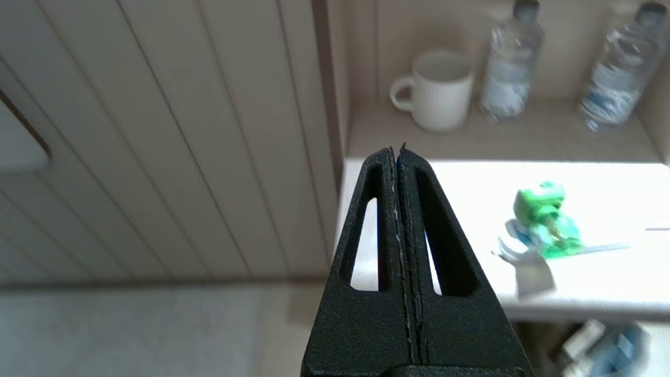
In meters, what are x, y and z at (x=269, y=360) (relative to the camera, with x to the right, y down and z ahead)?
(-0.180, 0.474, 1.177)

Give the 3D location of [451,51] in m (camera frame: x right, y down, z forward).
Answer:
(0.178, -0.208, 0.624)

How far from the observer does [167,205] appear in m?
1.05

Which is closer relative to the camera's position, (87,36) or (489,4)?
(489,4)

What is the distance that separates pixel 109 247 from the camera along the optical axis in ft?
4.06

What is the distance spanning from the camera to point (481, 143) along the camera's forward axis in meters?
0.62

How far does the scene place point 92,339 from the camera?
129.0cm

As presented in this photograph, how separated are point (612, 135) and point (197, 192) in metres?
0.85

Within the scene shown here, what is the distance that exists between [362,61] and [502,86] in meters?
0.22

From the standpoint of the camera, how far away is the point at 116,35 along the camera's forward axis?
0.70 metres

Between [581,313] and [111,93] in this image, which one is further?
[111,93]

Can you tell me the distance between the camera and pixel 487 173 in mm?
585

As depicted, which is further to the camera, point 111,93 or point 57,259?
point 57,259

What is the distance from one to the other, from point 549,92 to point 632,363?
2.562ft

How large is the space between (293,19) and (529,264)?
1.593ft

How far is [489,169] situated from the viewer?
0.59m

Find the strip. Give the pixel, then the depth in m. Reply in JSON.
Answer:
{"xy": [515, 246], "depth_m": 0.500}

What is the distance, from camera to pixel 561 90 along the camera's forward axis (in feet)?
2.17
